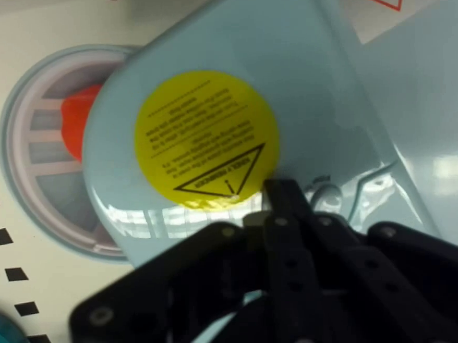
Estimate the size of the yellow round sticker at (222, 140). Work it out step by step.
Real span: about 6.4 cm
Opposite edges: (134, 140), (278, 140)
Apparent span = 278 - 134 = 144 px
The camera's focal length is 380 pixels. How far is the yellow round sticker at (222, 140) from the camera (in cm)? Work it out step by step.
Depth = focal length * real span / apparent span = 380 * 6.4 / 144 = 16.9 cm
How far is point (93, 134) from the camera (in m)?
0.176
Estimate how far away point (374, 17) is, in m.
0.151
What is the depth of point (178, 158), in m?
0.173
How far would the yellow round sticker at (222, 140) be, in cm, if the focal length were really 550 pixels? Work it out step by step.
Depth = focal length * real span / apparent span = 550 * 6.4 / 144 = 24.4 cm
